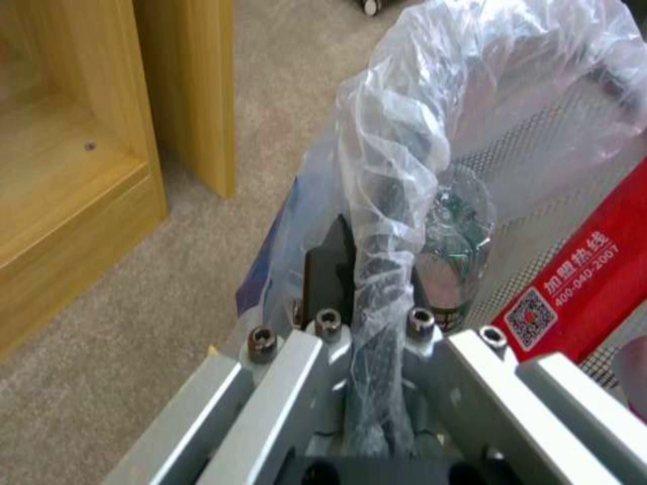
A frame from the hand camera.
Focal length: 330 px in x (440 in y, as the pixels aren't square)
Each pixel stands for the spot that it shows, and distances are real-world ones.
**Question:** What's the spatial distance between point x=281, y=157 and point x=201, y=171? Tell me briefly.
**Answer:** Close to 20.9 centimeters.

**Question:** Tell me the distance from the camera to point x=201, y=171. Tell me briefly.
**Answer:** Depth: 54.5 centimeters.

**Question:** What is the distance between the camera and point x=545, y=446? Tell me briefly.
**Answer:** Maybe 6.1 centimeters.

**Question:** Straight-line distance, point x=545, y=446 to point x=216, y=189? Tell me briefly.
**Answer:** Looks like 54.6 centimeters.

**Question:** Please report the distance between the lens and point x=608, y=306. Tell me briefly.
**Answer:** Maybe 16.6 centimeters.

